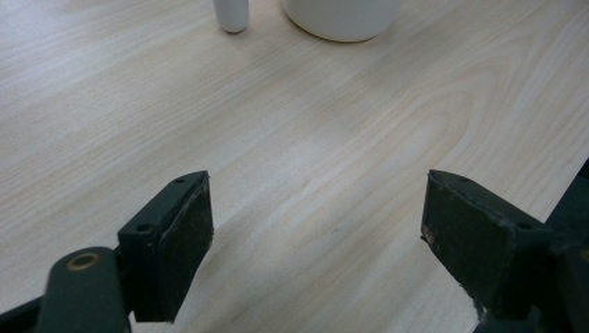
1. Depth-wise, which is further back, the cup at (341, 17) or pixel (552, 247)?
the cup at (341, 17)
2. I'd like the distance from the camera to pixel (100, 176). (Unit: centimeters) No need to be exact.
12 cm
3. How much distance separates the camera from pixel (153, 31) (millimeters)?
163 mm
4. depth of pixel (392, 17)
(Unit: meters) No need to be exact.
0.17 m
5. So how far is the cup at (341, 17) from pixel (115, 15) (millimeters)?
124 mm
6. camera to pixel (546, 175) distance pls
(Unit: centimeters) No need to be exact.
14 cm
